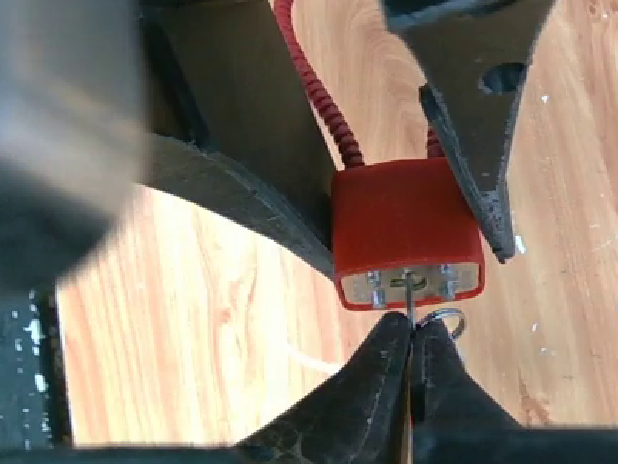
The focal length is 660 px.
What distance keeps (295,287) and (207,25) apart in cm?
19.5

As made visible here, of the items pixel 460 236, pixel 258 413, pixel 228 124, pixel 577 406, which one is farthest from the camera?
pixel 258 413

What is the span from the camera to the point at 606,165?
289 mm

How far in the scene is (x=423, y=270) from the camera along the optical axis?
14.3 centimetres

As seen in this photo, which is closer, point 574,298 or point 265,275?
point 574,298

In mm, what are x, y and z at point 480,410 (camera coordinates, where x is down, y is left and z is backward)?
(25, -23, -88)

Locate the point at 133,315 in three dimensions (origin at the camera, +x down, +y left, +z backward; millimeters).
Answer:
(38, 77, -317)

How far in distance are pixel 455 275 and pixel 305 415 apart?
0.207ft

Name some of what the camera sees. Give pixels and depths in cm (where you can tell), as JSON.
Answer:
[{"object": "little wire ring", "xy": [452, 324]}, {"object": "thin metal key", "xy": [410, 299], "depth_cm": 14.7}]

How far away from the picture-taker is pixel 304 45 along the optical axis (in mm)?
323

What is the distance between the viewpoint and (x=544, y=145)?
0.968 ft

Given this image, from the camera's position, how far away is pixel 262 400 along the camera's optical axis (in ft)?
0.987

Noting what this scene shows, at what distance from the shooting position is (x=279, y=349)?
303 millimetres

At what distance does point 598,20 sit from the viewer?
299 mm

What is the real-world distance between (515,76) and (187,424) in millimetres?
247

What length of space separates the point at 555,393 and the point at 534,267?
0.189ft

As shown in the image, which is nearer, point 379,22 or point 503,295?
point 503,295

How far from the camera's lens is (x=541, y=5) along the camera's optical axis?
77mm
